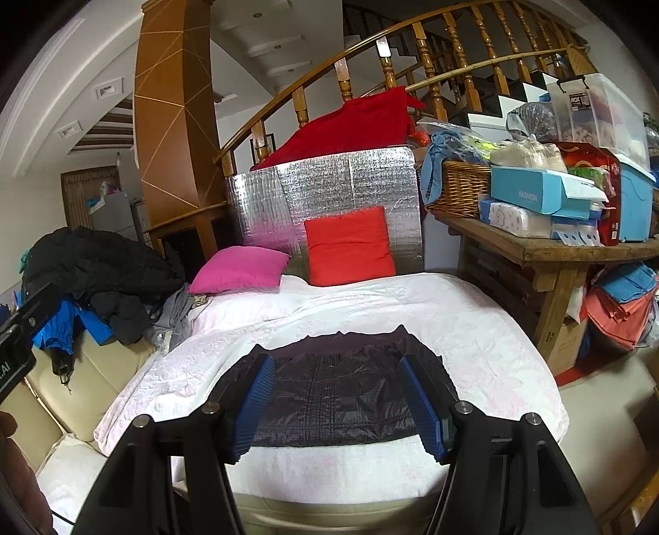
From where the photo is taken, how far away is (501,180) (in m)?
0.620

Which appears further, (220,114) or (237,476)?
(220,114)

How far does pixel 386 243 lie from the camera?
3.887 ft

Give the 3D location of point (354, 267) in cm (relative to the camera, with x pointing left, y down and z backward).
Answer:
(-9.1, -9.8, -114.4)

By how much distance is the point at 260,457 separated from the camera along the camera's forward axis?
1.281 ft

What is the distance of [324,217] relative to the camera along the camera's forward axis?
1.276 m

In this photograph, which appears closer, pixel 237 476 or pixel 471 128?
pixel 237 476

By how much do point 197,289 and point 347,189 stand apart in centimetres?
85.4

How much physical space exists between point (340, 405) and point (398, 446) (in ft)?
0.429

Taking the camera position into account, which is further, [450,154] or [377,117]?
[377,117]

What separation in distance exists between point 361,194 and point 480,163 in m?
0.643

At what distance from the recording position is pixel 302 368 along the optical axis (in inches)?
20.62

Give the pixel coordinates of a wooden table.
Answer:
(552, 255)

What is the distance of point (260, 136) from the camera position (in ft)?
3.797

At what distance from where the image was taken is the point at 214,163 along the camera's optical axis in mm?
1189

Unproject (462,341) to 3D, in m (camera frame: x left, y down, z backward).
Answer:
(-0.344, 0.142, -0.607)

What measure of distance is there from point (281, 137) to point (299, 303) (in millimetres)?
4136

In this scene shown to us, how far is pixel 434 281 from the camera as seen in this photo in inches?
38.42
